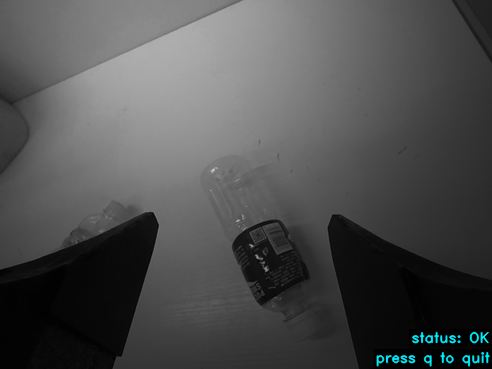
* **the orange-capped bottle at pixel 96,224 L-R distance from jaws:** left 22.8 centimetres
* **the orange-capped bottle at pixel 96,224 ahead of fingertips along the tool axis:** 15.6 centimetres
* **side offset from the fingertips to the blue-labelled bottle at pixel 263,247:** right 1.6 centimetres
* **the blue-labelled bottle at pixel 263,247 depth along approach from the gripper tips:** 6.0 centimetres
